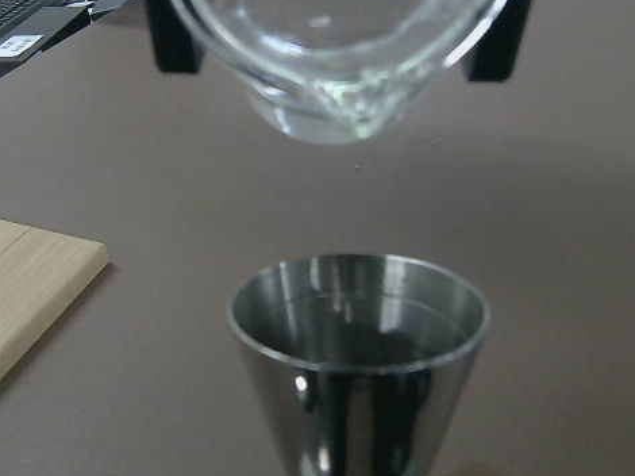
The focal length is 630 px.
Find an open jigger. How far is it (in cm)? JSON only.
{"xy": [358, 354], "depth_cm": 14.5}
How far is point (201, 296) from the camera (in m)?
0.411
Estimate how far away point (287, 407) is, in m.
0.107
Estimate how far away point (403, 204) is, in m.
0.484
